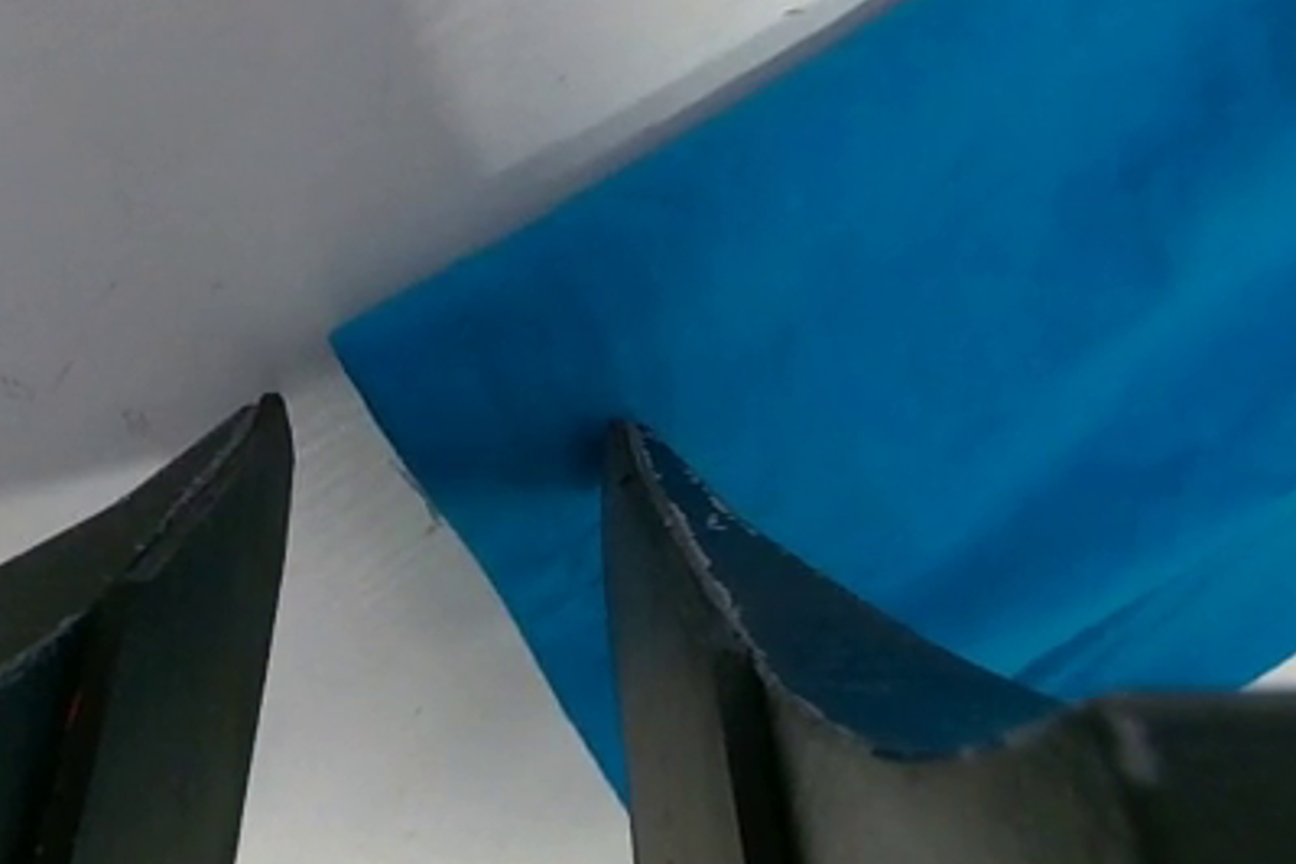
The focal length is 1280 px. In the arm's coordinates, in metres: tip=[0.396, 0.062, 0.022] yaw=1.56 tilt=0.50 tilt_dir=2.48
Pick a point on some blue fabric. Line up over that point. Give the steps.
Blue fabric: pixel (1096, 313)
Spot straight below the gripper: (423, 397)
Gap right in the picture ~ 0.097 m
Gap up in the picture ~ -0.001 m
Picture right, in the arm's axes = (cos(yaw), sin(yaw)) = (cos(1.56), sin(1.56)) = (0.011, 1.000)
Picture up, in the arm's axes = (-sin(yaw), cos(yaw)) = (-1.000, 0.011)
Move = gap right * picture right + gap up * picture up = 0.097 * (0.011, 1.000) + (-0.001) * (-1.000, 0.011) = (0.002, 0.097) m
Target = tip + move = (0.396, 0.062) + (0.002, 0.097) = (0.398, 0.159) m
Length of the move = sqrt(0.002**2 + 0.097**2) = 0.097 m
Lined up before the move (within 0.02 m)? 0.097 >= 0.02, so no
